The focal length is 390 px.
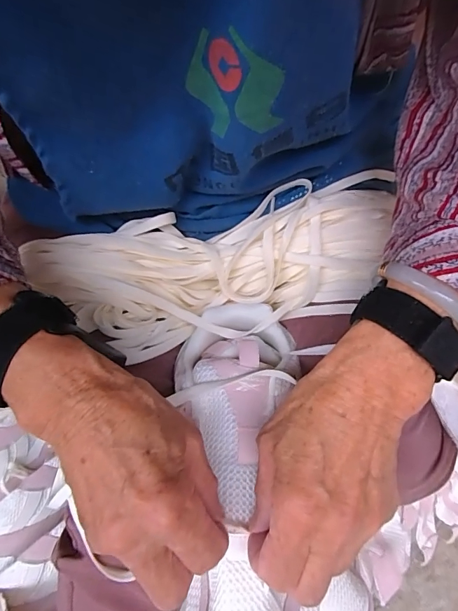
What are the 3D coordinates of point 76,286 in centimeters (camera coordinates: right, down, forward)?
(-11.9, -1.4, 30.8)

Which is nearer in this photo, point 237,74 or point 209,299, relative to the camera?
point 237,74

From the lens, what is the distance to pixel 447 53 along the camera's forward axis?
0.247m

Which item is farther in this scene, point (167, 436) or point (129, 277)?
point (129, 277)

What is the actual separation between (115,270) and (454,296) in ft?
0.786

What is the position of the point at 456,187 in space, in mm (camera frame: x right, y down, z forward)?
(120, -62, 208)

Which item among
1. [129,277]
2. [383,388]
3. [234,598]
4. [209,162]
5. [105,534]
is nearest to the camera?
[105,534]

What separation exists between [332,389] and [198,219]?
19.2 cm

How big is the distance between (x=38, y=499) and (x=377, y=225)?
1.544 ft

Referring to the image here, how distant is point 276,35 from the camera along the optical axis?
7.51 inches

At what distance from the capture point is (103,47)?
0.201 meters

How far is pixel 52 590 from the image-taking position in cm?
41.5

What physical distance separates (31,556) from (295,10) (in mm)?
521

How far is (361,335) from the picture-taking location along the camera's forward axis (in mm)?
209

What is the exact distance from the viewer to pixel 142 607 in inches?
12.28

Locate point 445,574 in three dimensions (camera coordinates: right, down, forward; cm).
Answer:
(30.8, 38.3, 56.1)

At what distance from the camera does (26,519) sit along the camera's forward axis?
453 mm

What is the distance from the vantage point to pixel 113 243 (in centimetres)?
31.9

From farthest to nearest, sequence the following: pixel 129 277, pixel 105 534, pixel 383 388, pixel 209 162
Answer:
pixel 129 277
pixel 209 162
pixel 383 388
pixel 105 534

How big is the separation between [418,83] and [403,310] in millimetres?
174

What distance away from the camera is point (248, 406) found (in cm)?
27.2

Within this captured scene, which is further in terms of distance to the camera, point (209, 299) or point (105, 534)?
point (209, 299)

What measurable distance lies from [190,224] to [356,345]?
0.188 metres
